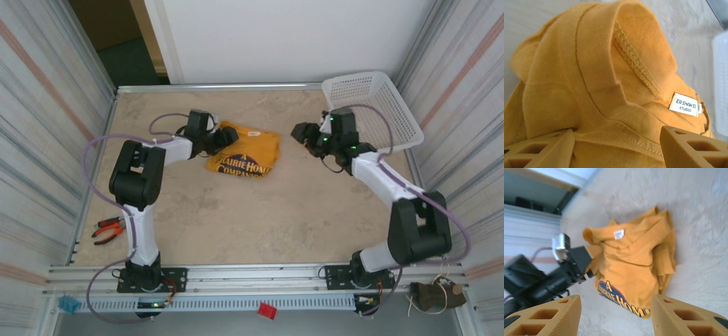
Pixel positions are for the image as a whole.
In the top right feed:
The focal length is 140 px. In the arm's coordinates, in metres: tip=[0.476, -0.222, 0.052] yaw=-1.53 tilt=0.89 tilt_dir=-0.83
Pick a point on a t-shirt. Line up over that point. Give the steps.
T-shirt: pixel (591, 70)
Where the gripper would land: (615, 132)
Offset right in the image ≈ -0.027 m
Offset up in the image ≈ 0.039 m
Image right, in the arm's axes = (cos(yaw), sin(yaw)) = (cos(-1.53), sin(-1.53)) = (0.041, -0.999)
Image up, in the arm's axes = (-sin(yaw), cos(yaw)) = (0.999, 0.041)
Move = offset right * image right + offset up * image up = -0.027 * (0.041, -0.999) + 0.039 * (0.999, 0.041) = (0.038, 0.029) m
New position = tip + move = (0.476, -0.222) + (0.038, 0.029) = (0.514, -0.193) m
Distance to move = sqrt(0.038^2 + 0.029^2) = 0.048 m
Already lined up (within 0.02 m)? 0.048 >= 0.02, so no
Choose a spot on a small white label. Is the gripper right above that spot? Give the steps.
Small white label: pixel (684, 105)
Where the gripper would land: (615, 132)
Offset right in the image ≈ 0.072 m
Offset up in the image ≈ 0.015 m
Image right, in the arm's axes = (cos(yaw), sin(yaw)) = (cos(-1.53), sin(-1.53)) = (0.041, -0.999)
Image up, in the arm's axes = (-sin(yaw), cos(yaw)) = (0.999, 0.041)
Move = offset right * image right + offset up * image up = 0.072 * (0.041, -0.999) + 0.015 * (0.999, 0.041) = (0.018, -0.071) m
New position = tip + move = (0.476, -0.222) + (0.018, -0.071) = (0.494, -0.293) m
Distance to move = sqrt(0.018^2 + (-0.071)^2) = 0.073 m
Lined up (within 0.02 m)? 0.073 >= 0.02, so no
